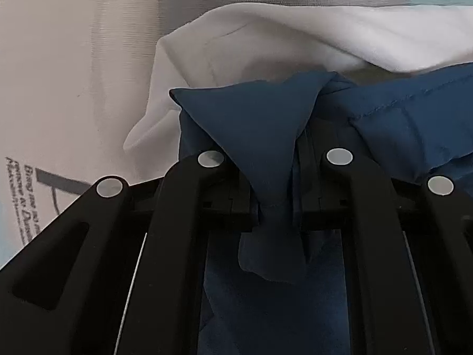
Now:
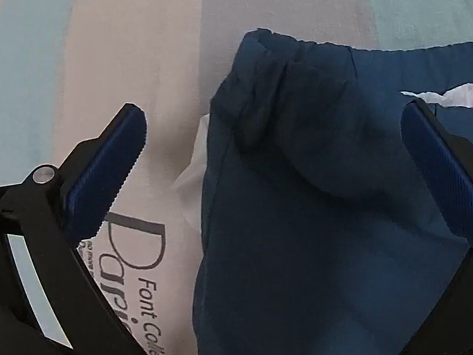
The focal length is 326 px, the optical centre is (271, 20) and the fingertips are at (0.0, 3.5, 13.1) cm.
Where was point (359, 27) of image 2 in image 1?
out of view
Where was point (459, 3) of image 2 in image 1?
out of view
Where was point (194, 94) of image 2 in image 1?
[152, 6]
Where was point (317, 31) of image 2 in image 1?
out of view
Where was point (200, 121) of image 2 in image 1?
[157, 48]
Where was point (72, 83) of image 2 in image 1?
[3, 0]
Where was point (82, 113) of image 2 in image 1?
[16, 35]
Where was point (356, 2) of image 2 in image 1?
out of view
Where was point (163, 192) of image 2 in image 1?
[115, 151]
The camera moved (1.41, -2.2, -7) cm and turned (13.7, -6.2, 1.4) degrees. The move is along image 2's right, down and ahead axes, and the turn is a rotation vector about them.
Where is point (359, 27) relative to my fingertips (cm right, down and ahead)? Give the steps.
Match in image 1: out of view, so can't triangulate
Depth by eye ≈ 25.2 cm
Right of the camera = (x − centre x) × depth ÷ focal length = (359 − 271) × 25.2 ÷ 326 = 6.8 cm
Down from the camera = (y − centre y) × depth ÷ focal length = (27 − 20) × 25.2 ÷ 326 = 0.5 cm
From the fingertips = (right, down, depth) − fingertips = (6.8, 0.5, 25.2) − (0.0, 3.5, 13.1) = (6.8, -3.0, 12.1) cm
Is that point where the fingertips would close? no
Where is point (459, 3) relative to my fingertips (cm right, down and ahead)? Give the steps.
Match in image 1: out of view, so can't triangulate
Depth by eye ≈ 24.4 cm
Right of the camera ≈ 16.0 cm
Down from the camera ≈ -1.5 cm
From the fingertips = (right, down, depth) − fingertips = (16.0, -1.5, 24.4) − (0.0, 3.5, 13.1) = (16.0, -5.0, 11.3) cm
Is that point where the fingertips would close? no
